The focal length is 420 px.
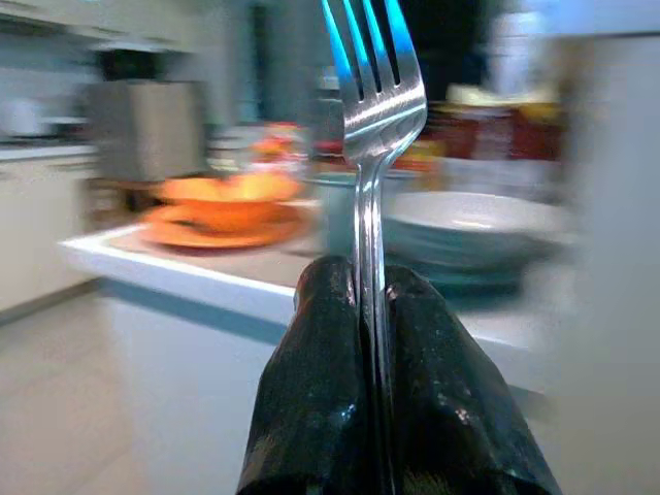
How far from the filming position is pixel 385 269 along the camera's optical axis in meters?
0.086

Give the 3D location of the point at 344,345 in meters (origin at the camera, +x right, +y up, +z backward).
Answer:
(0.002, -0.016, -0.066)

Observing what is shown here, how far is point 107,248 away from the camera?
1.570 feet

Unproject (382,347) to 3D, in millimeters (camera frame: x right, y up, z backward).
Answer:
(8, -17, -70)

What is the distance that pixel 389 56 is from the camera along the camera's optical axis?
11.4cm

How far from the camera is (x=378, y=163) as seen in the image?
4.36 inches

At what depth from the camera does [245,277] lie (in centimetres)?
38.6

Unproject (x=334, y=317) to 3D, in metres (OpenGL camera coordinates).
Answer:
(0.001, -0.013, -0.072)

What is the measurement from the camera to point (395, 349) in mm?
67

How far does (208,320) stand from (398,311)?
1.237ft

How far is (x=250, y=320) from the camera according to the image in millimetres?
390

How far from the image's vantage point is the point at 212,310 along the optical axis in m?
0.412

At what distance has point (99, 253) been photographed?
18.75 inches

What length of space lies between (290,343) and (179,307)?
0.398 m

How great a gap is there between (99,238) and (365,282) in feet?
1.712
